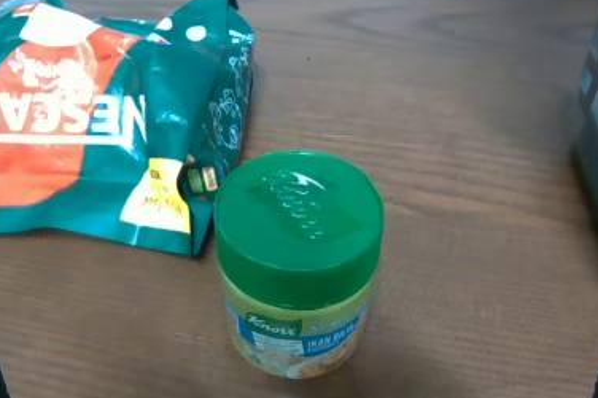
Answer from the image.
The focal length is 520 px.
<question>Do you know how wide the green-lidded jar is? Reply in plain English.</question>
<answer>60 millimeters wide.</answer>
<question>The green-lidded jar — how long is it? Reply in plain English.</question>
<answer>99 millimeters or so.</answer>
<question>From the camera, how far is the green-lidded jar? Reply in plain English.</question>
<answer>I'd estimate 200 millimeters.</answer>
